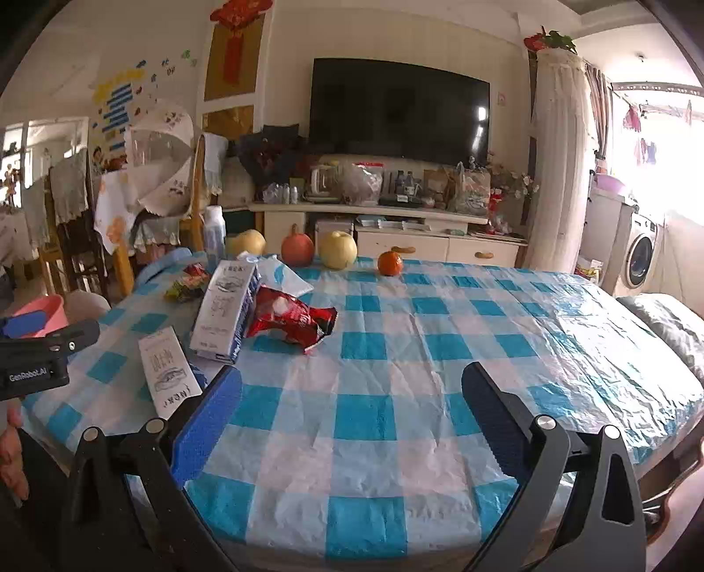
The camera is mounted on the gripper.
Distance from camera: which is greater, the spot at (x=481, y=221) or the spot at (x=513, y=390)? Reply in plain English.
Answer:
I think the spot at (x=481, y=221).
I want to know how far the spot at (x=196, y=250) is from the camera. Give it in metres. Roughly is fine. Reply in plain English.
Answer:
Approximately 1.4 metres.
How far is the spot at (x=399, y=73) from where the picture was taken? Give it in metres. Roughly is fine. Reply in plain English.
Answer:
It's 1.3 metres away.
